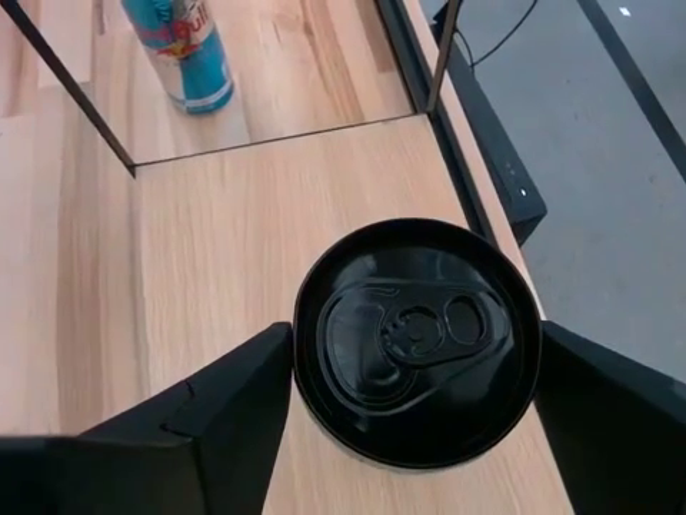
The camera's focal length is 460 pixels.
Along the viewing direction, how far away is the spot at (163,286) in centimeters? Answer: 27.8
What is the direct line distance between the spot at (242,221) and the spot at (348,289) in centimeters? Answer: 20.1
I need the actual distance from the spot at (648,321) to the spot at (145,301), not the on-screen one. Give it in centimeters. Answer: 128.7
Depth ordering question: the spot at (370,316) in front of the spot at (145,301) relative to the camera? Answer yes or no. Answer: yes
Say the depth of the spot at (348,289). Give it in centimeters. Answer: 10.5
